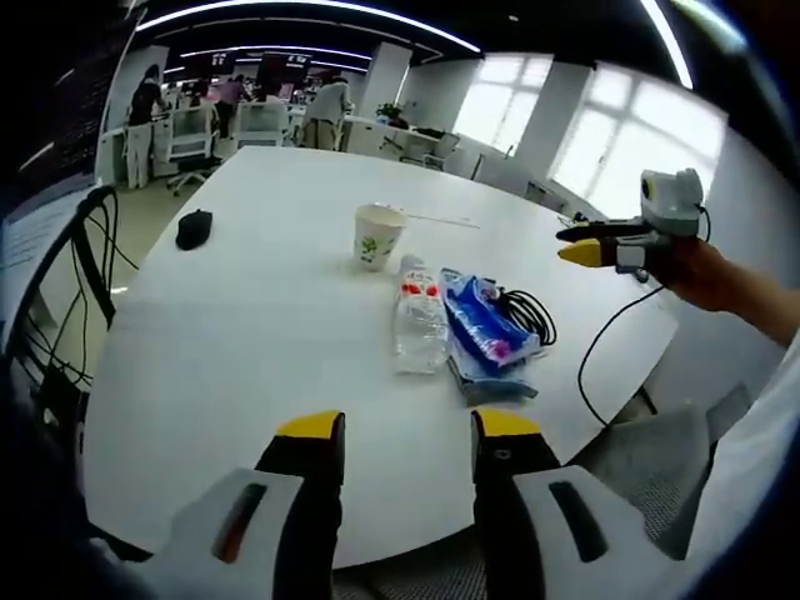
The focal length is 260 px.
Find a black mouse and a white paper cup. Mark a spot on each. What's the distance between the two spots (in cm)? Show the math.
Black mouse: pixel (193, 225), depth: about 29.4 cm
White paper cup: pixel (379, 224), depth: about 33.5 cm
Offset across the image: about 29.2 cm
Depth offset = 33.5 - 29.4 = 4.1 cm
Straight-line distance = sqrt(offset across the image^2 + depth offset^2) = sqrt(29.2^2 + 4.1^2) = 29.5 cm
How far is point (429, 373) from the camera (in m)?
0.279
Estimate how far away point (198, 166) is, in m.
1.809
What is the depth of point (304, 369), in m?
0.238
